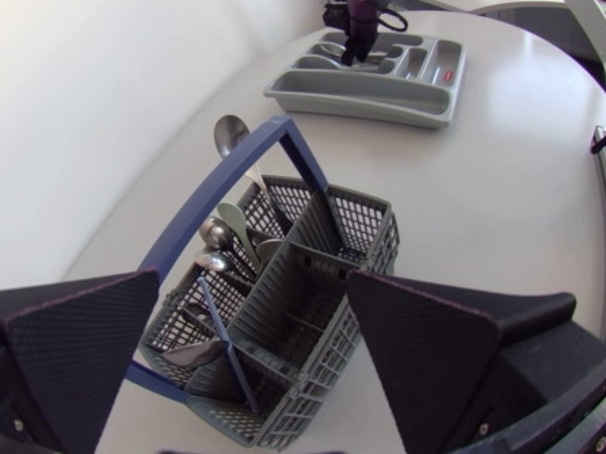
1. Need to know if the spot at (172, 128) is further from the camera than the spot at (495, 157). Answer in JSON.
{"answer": true}
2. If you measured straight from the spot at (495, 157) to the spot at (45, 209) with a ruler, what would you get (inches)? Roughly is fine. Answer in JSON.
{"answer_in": 32}
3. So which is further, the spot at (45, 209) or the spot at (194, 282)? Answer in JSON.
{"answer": "spot at (45, 209)"}
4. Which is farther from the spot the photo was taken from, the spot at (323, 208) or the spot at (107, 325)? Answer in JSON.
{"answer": "spot at (323, 208)"}
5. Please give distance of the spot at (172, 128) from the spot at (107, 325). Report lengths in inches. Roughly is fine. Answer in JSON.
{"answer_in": 30}
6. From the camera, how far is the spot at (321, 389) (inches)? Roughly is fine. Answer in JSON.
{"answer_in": 10}
